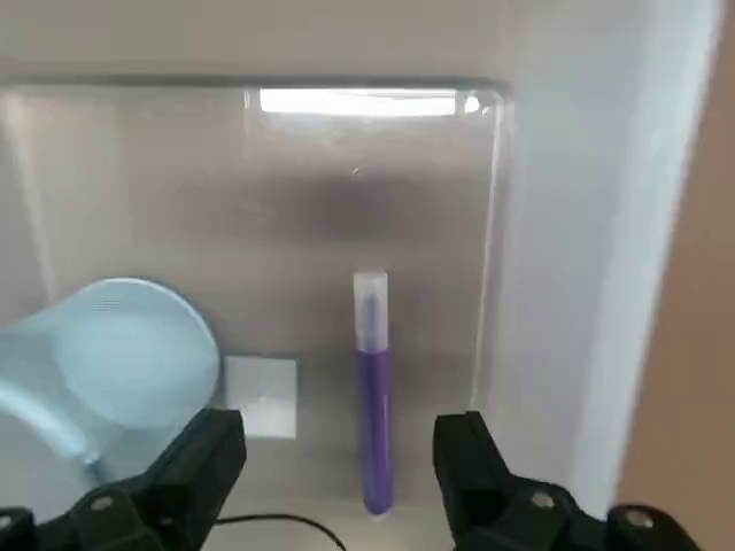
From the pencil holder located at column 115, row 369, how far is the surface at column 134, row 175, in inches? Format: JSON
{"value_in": 4}

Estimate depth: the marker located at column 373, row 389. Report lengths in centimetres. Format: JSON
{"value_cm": 23}

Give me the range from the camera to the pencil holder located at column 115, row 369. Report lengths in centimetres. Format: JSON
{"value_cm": 23}

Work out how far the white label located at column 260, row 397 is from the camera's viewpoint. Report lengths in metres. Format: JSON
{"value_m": 0.23}

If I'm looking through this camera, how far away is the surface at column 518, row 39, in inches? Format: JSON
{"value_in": 7}

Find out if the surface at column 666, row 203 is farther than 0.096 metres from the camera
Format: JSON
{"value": true}

